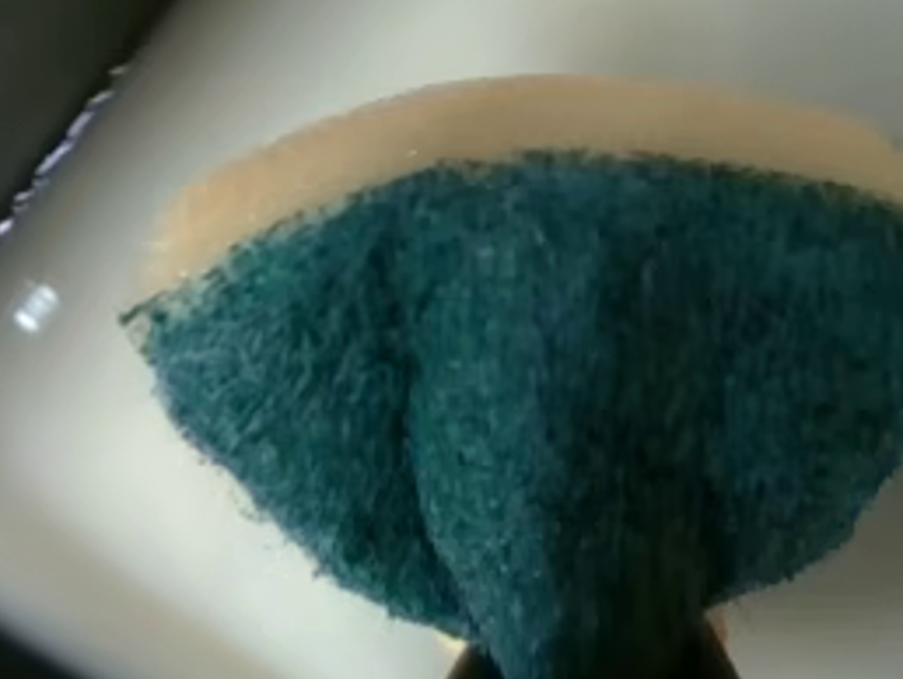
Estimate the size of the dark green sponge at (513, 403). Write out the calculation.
Actual size ≈ 4.4 cm
Edge pixels: (319, 564), (792, 175)
Apparent size = √((792 - 319)² + (564 - 175)²) = 612 px
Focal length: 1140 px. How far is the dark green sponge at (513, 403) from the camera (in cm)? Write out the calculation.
Depth = focal length · actual size / apparent size = 1140 · 4.4 / 612 = 8.2 cm
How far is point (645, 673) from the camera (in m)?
0.079
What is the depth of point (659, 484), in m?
0.079
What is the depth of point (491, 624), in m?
0.079
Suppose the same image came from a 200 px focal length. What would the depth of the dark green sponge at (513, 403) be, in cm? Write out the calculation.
Depth = focal length · actual size / apparent size = 200 · 4.4 / 612 = 1.4 cm
